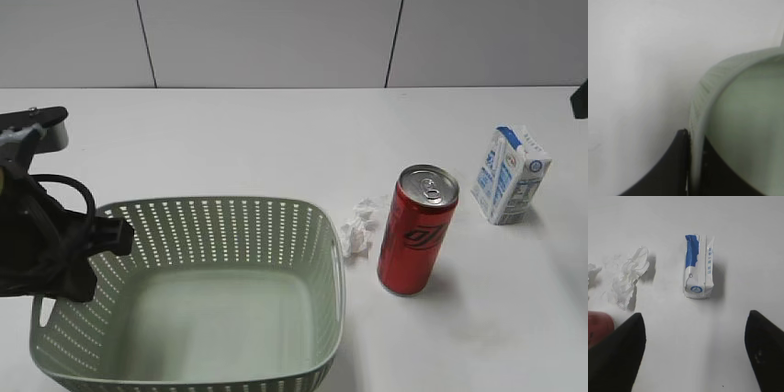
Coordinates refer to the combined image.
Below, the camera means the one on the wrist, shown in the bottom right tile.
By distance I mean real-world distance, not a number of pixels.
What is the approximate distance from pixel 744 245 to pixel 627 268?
0.193 metres

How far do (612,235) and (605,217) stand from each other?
3.4 cm

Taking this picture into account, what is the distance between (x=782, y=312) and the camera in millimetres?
312

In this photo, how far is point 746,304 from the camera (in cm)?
31.7

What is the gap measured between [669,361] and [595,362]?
0.248 meters

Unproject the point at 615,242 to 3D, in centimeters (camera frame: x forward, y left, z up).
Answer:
(34.0, 11.6, 8.6)

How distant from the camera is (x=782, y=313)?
0.312m

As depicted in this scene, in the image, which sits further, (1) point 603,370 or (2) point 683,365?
(2) point 683,365

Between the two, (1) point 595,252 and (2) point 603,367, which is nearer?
(2) point 603,367

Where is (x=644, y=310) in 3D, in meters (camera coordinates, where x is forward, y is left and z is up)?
(0.322, 0.066, -0.025)

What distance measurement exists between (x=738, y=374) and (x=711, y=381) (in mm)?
42

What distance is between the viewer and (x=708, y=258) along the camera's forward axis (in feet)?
0.747

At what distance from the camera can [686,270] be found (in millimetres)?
223

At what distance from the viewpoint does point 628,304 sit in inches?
12.76

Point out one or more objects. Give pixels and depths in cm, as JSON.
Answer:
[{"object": "small white-and-blue milk carton", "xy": [698, 265], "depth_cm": 22.5}]

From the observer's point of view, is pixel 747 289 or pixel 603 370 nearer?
pixel 603 370

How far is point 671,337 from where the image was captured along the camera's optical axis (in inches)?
12.37

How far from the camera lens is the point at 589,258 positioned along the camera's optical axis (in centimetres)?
33.8
